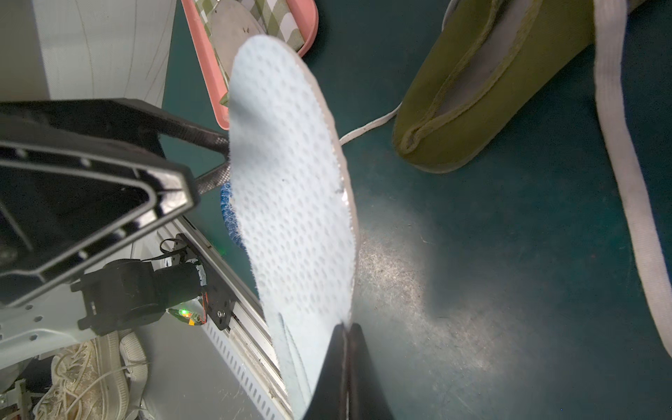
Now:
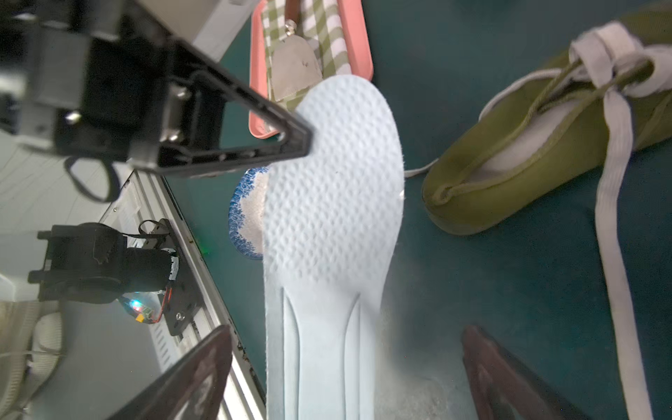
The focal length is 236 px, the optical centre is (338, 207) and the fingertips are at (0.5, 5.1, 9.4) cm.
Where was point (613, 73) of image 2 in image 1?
out of view
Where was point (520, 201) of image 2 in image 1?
[502, 117]
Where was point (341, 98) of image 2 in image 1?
[252, 79]
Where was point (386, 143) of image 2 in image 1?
[311, 123]
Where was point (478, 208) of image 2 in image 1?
[454, 142]
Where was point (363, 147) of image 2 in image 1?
[293, 137]
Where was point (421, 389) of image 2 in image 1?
[440, 326]
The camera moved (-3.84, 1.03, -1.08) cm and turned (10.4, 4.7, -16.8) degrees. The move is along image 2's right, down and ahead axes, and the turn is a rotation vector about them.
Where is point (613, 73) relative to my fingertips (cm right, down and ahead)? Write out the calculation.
Same point in image 1: out of view, so can't triangulate
Depth by eye ~ 16.0 cm
Right of the camera ~ 18.7 cm
Down from the camera ~ -8.5 cm
From the fingertips = (right, down, depth) - fingertips = (18.7, -8.5, 16.0) - (0.5, 5.1, 9.4) = (18.2, -13.6, 6.6) cm
Between the fingers? no
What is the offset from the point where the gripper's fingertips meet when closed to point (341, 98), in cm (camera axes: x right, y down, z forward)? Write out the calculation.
Same point in image 1: (252, 79)
Lens distortion: small
Without the rotation = (252, 79) rotated by (-10.4, -4.7, 16.8) degrees = (271, 107)
Parallax in x = 271 - 341 = -70 px
Pixels from centre = 271 - 338 = -67 px
Depth = (focal length * move right - pixels from centre * move ahead) / parallax = (236 * (-3.84) - (-67) * (-1.08)) / (-70) = (-906.24 - 72.36) / (-70) = -978.6 / (-70) = 14.0 cm
Right of the camera ~ 0.1 cm
Down from the camera ~ -6.0 cm
From the fingertips = (right, down, depth) - fingertips = (0.1, -6.0, 14.0) - (0.5, 5.1, 9.4) = (-0.4, -11.1, 4.6) cm
Between the fingers? no
